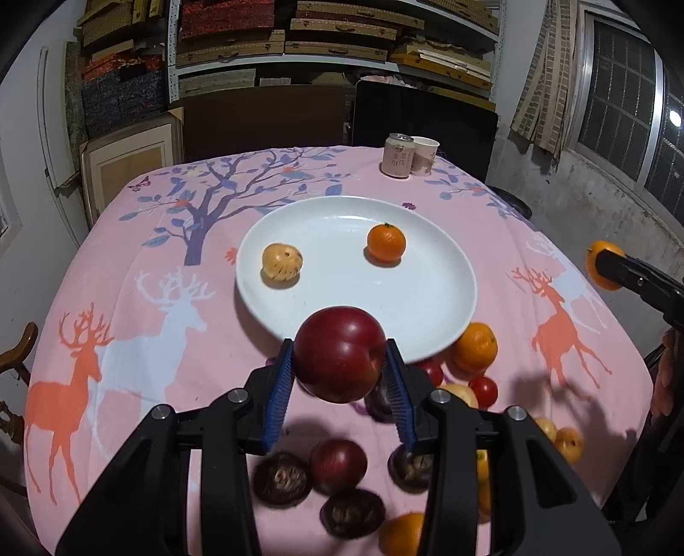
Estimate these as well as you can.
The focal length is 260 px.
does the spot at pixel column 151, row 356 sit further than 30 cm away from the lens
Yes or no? no
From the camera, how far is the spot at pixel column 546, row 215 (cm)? about 118.6 cm
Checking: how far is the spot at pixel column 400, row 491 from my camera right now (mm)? about 142 mm
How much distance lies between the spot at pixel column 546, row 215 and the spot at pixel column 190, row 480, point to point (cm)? about 182.0 cm
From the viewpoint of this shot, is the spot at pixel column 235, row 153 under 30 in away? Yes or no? no
